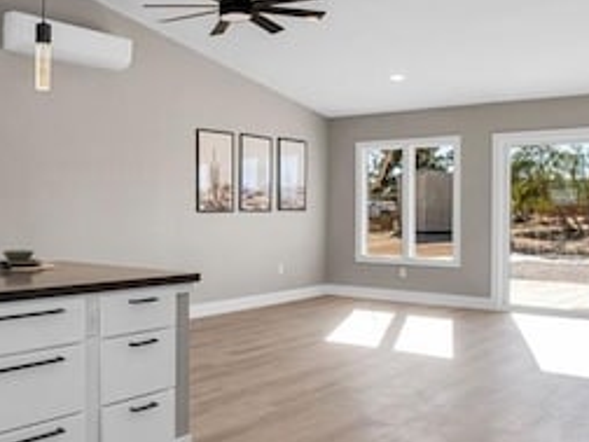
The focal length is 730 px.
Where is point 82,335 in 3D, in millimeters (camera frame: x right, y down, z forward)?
(-855, 462, 2859)

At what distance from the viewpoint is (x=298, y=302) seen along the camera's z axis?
9.12 metres

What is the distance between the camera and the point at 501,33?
673cm

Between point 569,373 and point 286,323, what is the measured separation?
2.71 m

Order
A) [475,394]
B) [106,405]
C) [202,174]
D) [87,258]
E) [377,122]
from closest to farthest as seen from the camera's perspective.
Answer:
[106,405], [475,394], [87,258], [202,174], [377,122]

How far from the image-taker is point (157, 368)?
3.21 meters

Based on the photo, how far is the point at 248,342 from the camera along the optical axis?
6.45 m

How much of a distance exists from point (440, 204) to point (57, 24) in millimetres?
5297

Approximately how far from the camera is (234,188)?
8362 millimetres

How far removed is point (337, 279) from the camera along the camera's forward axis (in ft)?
33.1

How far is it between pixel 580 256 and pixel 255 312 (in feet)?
11.5

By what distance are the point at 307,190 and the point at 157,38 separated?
3.21 m

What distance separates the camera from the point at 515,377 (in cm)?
548

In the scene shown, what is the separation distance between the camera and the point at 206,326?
7298 millimetres

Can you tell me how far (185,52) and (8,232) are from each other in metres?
2.91

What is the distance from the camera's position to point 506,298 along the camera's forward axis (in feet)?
29.3

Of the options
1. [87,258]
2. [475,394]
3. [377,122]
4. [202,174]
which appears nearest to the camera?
[475,394]

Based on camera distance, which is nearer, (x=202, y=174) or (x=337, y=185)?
(x=202, y=174)

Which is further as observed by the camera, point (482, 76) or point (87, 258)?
point (482, 76)

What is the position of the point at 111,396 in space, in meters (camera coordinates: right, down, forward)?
(-0.77, 0.73, 2.98)

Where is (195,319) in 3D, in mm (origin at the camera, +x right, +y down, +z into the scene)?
(-1068, 1030, 7649)

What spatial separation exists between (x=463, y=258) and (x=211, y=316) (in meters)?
3.19

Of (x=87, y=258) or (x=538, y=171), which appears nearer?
(x=87, y=258)
